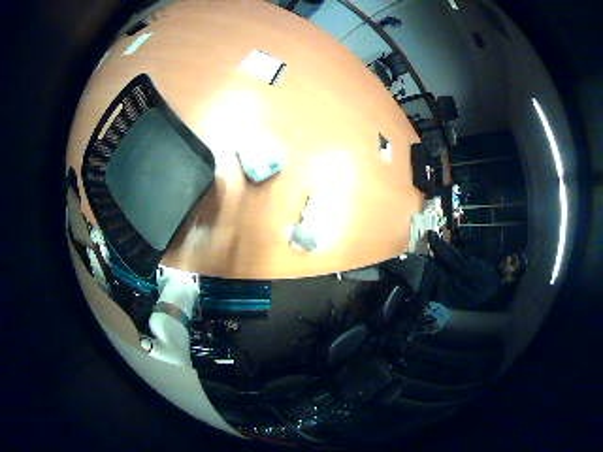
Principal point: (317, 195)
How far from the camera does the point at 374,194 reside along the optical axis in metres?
0.712

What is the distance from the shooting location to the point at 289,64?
0.450 meters

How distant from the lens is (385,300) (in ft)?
4.245

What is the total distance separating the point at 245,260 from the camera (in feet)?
1.140

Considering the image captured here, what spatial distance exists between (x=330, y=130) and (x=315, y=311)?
179.7 centimetres

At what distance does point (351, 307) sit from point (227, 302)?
2044mm

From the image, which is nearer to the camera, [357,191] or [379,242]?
[357,191]

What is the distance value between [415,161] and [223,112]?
138.9cm

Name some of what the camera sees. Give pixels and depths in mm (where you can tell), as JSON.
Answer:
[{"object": "white card", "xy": [262, 68], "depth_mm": 386}, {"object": "black rectangular container", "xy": [155, 170]}, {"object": "orange-brown table", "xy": [330, 113], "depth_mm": 561}, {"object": "smaller white toy", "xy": [304, 234], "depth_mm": 385}]

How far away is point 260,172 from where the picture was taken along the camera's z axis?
1.047 ft

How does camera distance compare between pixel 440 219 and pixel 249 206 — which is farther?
pixel 440 219

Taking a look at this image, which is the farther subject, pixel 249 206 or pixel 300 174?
pixel 300 174

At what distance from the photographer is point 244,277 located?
33.6 centimetres

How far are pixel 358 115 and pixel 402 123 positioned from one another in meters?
0.731

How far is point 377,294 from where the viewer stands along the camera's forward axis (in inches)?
79.70

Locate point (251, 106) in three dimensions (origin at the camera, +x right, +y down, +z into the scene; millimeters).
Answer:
(-206, -269, 371)

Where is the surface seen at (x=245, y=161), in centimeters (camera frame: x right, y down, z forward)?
(-17.4, -7.6, 31.5)

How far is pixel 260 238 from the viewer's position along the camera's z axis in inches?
14.92
